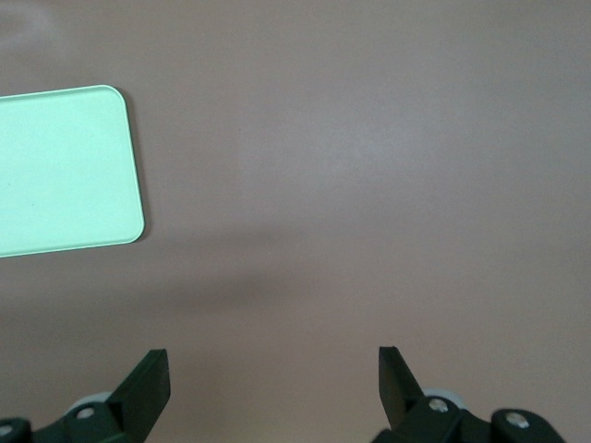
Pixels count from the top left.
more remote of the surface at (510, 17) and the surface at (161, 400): the surface at (510, 17)
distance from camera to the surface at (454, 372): 0.64 metres
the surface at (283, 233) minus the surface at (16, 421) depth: 0.52 metres
